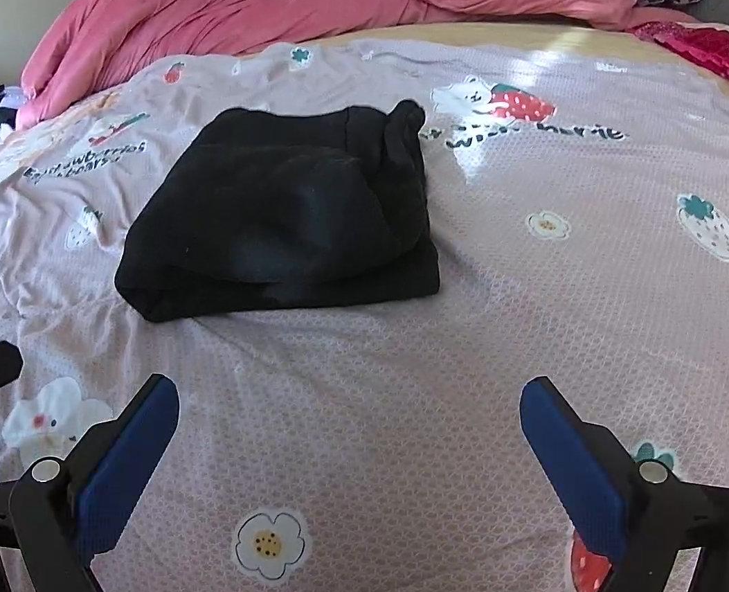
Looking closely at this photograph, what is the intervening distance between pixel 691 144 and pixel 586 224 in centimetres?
23.4

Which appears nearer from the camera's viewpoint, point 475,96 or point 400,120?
point 400,120

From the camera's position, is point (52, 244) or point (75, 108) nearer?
point (52, 244)

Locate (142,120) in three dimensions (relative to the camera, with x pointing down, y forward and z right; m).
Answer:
(-0.269, 0.556, -0.347)

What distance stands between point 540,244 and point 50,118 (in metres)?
1.188

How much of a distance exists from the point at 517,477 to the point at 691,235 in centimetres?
24.4

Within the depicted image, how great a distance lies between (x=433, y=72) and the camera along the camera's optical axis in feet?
1.771

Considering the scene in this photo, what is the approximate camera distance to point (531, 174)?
32.9 centimetres

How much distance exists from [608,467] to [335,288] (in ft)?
0.624

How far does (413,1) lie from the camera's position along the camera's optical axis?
90.5cm

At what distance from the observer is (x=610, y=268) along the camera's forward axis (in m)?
0.242

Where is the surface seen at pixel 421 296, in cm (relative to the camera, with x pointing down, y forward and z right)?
(0.0, 24.3, 3.3)

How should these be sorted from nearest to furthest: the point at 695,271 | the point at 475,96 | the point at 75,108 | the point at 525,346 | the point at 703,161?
the point at 525,346 < the point at 695,271 < the point at 703,161 < the point at 475,96 < the point at 75,108

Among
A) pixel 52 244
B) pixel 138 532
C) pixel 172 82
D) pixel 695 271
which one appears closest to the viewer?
pixel 138 532

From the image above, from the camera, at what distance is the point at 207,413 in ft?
0.661

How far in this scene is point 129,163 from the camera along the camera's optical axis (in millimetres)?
459

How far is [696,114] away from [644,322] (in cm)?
41.8

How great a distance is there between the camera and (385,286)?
0.242 m

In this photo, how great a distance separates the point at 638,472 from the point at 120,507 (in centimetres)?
10.5

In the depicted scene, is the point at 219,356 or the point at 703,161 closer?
the point at 219,356

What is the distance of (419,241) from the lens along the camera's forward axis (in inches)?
9.59

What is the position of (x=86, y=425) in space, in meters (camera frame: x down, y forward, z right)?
(0.079, 0.202, -0.161)

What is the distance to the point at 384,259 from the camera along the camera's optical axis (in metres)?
0.217
